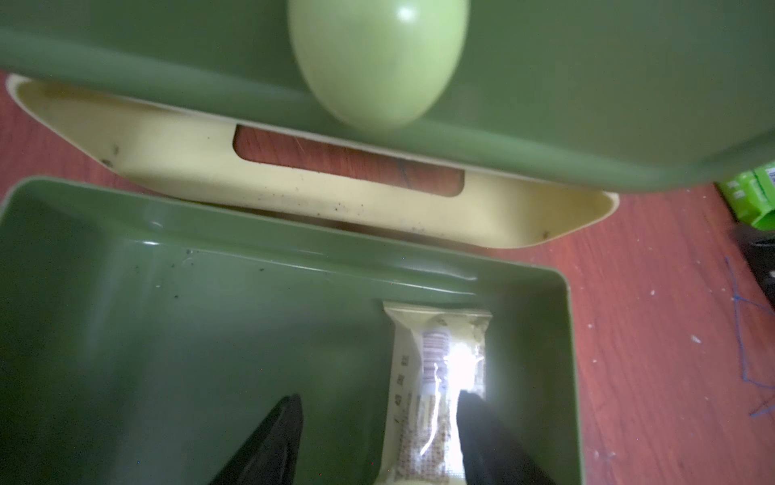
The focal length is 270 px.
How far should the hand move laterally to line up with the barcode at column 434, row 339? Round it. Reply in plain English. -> The TCP must translate sideways to align with the barcode at column 434, row 339, by 2 cm right.
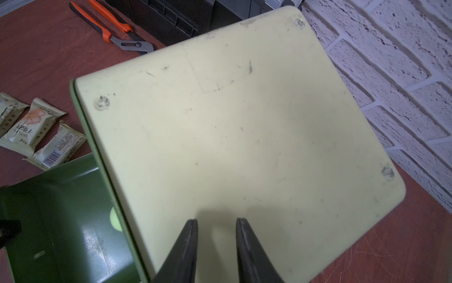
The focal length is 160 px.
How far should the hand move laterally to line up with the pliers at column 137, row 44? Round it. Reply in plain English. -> The TCP must translate sideways to align with the pliers at column 137, row 44, by 18 cm left.
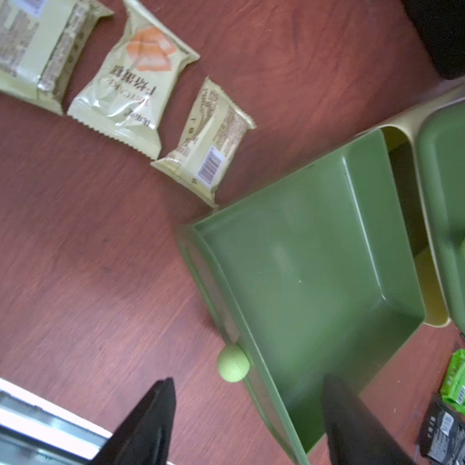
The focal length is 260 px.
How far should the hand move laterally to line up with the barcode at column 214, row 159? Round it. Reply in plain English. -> The TCP must translate sideways to align with the barcode at column 214, row 159, by 3 cm left.
